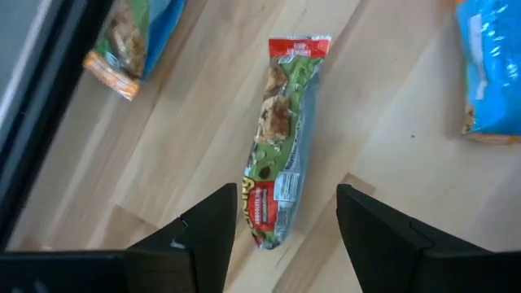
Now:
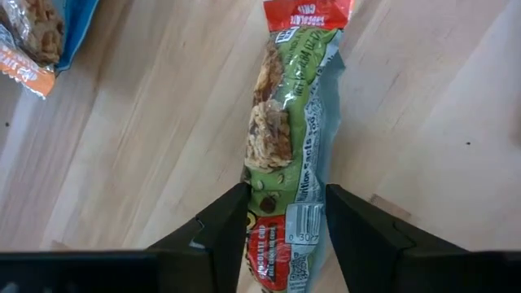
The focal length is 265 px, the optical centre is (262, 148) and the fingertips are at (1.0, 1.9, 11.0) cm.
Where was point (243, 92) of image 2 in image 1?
[255, 98]
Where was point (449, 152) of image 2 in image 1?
[399, 142]
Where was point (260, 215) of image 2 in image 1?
[258, 180]
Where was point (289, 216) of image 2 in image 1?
[277, 181]
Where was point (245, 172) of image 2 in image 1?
[254, 146]
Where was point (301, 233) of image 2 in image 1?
[284, 193]
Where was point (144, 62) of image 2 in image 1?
[192, 78]
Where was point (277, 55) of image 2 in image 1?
[281, 70]
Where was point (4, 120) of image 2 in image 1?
[93, 119]
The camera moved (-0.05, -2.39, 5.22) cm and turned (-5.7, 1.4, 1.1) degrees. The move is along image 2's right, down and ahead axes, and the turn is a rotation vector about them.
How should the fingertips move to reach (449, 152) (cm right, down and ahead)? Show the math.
Same point in image 1: (399, 142)
Lens distortion: small
Corrected for the turn = (399, 142) rotated by (5.7, -1.4, -1.1) degrees = (392, 113)
Disparity in x = 392 - 449 = -57 px
Pixels from centre = 392 - 262 = 130 px
Depth = (focal length * move right - pixels from centre * move ahead) / disparity = (265 * (-0.05) - 130 * 5.22) / (-57) = (-13.25 - 678.6) / (-57) = -691.85 / (-57) = 12.1 cm
Right of the camera ≈ 8.7 cm
Down from the camera ≈ 0.2 cm
From the fingertips = (right, down, depth) - fingertips = (8.7, 0.2, 12.1) - (1.0, 1.9, 11.0) = (7.7, -1.7, 1.1) cm
Between the fingers? no
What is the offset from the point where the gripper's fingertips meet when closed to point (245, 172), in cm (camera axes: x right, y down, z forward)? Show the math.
Same point in image 1: (254, 146)
Lens distortion: small
Corrected for the turn = (254, 146) rotated by (5.7, -1.4, -1.1) degrees = (247, 120)
Disparity in y = 120 - 172 = -52 px
Pixels from centre = 120 - 148 = -28 px
Depth = (focal length * move down - pixels from centre * move ahead) / disparity = (265 * (-2.39) - (-28) * 5.22) / (-52) = (-633.35 - (-146.16)) / (-52) = -487.19 / (-52) = 9.4 cm
Right of the camera = (x - centre x) * depth / focal length = (245 - 262) * 9.4 / 265 = -0.6 cm
Down from the camera = (y - centre y) * depth / focal length = (172 - 148) * 9.4 / 265 = 0.9 cm
From the fingertips = (right, down, depth) - fingertips = (-0.6, 0.9, 9.4) - (1.0, 1.9, 11.0) = (-1.6, -1.0, -1.6) cm
Between the fingers? maybe
